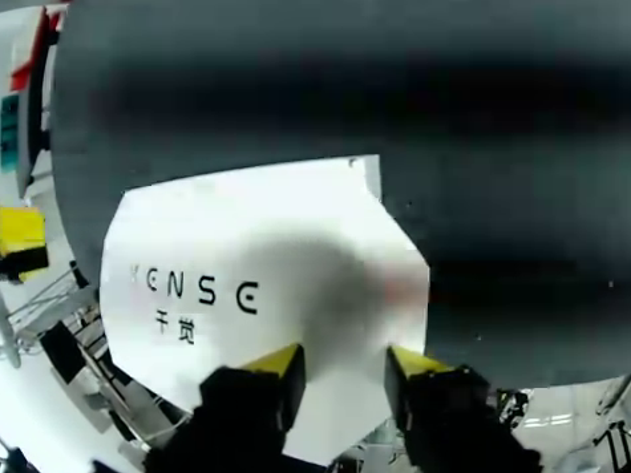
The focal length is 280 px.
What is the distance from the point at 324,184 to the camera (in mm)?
131

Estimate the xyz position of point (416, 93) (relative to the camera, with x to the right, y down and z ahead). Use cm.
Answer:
(5.2, -7.6, 12.7)

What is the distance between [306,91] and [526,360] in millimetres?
239

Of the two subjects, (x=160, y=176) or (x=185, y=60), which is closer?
(x=185, y=60)

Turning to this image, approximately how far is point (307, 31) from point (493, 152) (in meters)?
0.129

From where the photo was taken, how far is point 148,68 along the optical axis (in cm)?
19.8

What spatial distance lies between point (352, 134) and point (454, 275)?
0.336ft

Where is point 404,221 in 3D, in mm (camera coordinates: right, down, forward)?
(51, -9, 153)

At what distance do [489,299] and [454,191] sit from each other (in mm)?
72

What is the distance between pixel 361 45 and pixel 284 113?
0.063 m

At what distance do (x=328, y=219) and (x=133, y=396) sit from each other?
3.776 metres

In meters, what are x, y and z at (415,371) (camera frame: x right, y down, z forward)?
(0.032, 0.045, 0.080)

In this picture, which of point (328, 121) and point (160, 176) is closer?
point (328, 121)

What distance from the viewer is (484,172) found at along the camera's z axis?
0.411 ft

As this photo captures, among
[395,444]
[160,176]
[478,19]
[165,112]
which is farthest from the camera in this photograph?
[395,444]

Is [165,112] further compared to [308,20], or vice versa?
[165,112]

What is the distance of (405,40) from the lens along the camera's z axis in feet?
0.387

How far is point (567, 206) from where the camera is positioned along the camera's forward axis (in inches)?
4.23

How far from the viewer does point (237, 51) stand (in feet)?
0.520

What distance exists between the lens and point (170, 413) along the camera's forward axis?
2.839 meters

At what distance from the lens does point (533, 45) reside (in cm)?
8.7

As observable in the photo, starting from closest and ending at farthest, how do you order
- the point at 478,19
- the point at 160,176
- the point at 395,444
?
1. the point at 478,19
2. the point at 160,176
3. the point at 395,444

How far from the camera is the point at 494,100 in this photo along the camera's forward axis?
11.0cm
